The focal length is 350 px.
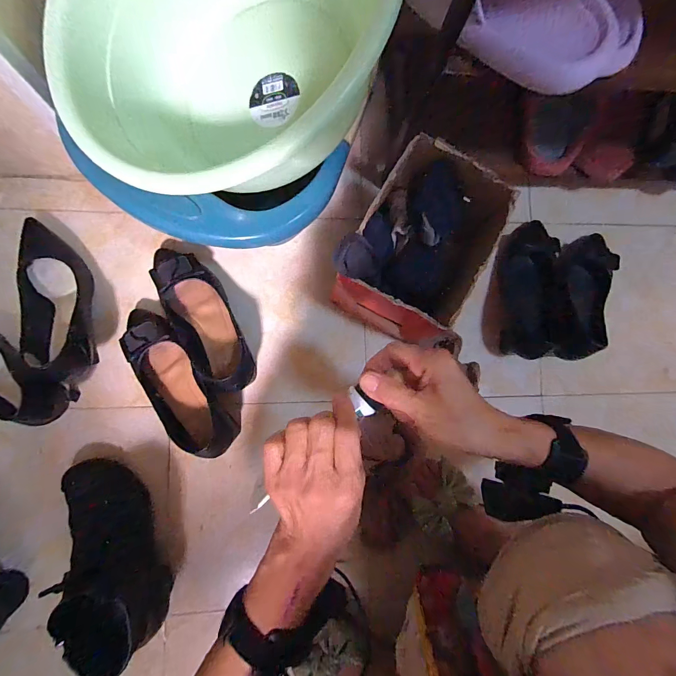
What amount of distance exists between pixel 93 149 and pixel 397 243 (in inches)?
13.89

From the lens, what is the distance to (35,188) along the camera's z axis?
20.55 inches

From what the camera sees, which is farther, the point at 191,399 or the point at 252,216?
the point at 191,399

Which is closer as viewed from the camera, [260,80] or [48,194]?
[260,80]

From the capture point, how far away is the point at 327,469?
9.35 inches

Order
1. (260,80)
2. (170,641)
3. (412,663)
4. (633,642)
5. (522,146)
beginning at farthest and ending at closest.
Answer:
(522,146), (170,641), (260,80), (412,663), (633,642)

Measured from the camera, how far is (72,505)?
1.513 feet

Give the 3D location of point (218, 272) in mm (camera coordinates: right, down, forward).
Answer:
(-183, -101, 535)

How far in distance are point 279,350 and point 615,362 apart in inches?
22.32

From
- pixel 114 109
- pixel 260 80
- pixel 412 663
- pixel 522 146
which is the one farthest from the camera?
pixel 522 146

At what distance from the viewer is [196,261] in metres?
0.53

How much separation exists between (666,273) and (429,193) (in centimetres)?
49.0

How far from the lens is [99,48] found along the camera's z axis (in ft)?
1.25

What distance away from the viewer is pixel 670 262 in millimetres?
627

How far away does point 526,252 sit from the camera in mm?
581

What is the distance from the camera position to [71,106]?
1.171 feet

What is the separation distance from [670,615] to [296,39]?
23.89 inches

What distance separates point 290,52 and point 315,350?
395mm

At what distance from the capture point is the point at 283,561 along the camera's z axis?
0.864 ft

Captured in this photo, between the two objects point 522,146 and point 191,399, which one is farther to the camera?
point 522,146

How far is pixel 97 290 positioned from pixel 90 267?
0.120ft

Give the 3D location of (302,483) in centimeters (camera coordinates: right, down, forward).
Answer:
(-2.4, 10.0, 23.9)

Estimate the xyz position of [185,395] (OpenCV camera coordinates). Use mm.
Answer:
(-219, 82, 499)
